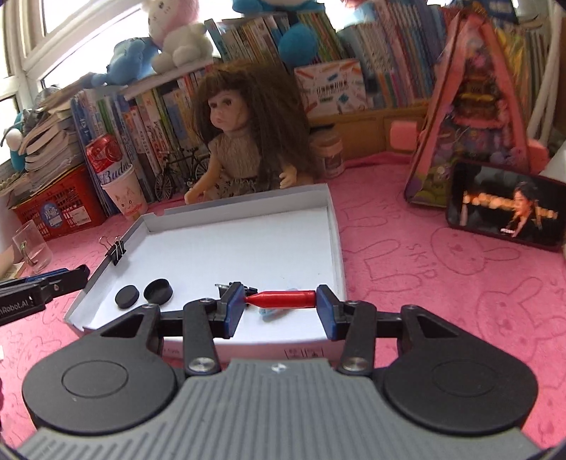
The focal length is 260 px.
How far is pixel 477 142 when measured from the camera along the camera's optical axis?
23.5cm

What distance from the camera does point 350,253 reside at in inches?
10.76

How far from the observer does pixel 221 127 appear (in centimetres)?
37.5

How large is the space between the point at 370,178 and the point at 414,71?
0.815 ft

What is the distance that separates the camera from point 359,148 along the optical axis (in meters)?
0.45

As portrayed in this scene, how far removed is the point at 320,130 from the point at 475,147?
260 millimetres

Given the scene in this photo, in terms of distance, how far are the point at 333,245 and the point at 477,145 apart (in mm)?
215

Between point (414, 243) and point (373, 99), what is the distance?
0.29m

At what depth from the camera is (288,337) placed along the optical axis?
204 millimetres

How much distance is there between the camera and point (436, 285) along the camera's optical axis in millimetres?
207

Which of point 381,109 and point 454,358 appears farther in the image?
point 381,109

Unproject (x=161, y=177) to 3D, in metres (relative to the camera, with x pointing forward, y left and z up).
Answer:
(0.511, 0.251, 0.103)

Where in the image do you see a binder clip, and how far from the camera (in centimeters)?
(117, 249), 32.4 centimeters

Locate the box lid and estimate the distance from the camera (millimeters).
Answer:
[248, 248], 315 millimeters

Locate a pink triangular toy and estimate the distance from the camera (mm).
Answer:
[471,117], 224 mm

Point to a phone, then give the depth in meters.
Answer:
[506,212], 0.212 meters

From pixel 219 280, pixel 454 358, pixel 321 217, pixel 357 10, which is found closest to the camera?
pixel 454 358

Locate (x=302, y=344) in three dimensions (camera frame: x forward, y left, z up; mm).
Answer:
(162, -15, -79)

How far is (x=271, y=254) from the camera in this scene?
0.974ft

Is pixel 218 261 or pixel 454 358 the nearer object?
pixel 454 358

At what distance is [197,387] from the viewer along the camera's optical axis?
0.05m
